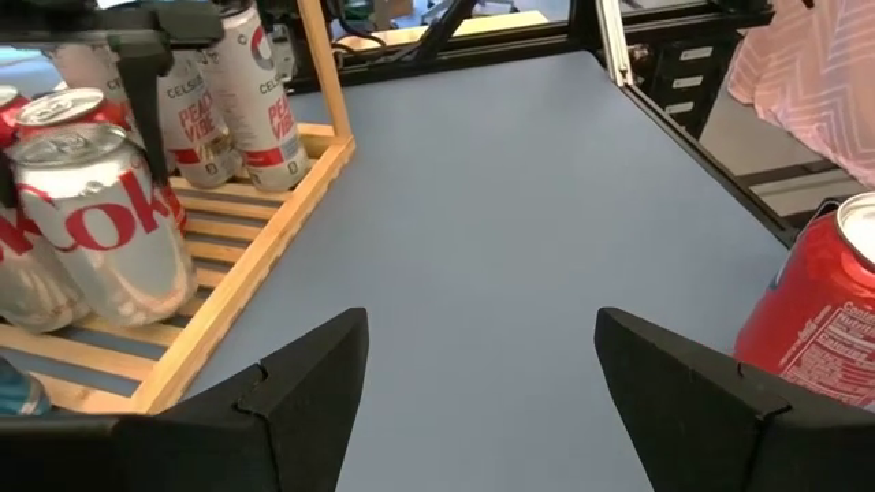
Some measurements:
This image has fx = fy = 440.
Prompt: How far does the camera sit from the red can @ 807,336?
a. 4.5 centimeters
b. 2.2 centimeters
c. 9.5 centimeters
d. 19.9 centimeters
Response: d

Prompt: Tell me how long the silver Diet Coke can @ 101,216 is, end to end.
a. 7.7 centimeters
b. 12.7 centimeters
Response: b

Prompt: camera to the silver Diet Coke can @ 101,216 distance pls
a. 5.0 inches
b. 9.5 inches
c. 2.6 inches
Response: b

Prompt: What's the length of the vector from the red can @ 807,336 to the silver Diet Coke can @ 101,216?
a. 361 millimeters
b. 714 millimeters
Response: a

